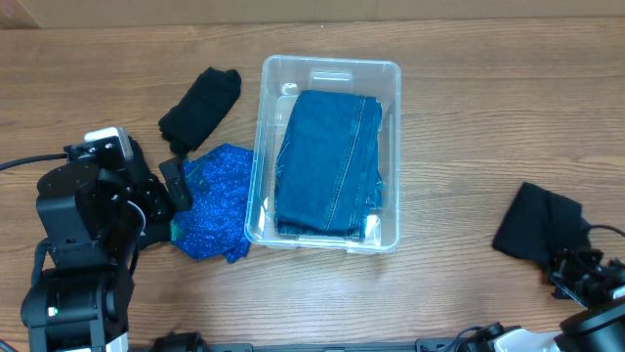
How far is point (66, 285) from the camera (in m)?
0.402
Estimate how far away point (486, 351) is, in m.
0.696
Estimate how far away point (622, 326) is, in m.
0.445
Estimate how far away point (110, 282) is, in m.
0.416
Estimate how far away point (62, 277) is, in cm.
41.4
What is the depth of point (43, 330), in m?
0.389
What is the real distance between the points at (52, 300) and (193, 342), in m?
0.327
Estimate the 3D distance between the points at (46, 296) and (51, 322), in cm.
2.3
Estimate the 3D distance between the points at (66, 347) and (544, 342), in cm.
52.0
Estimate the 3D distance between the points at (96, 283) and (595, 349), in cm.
48.7
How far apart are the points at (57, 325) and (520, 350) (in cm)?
55.6
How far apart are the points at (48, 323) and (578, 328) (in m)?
0.509
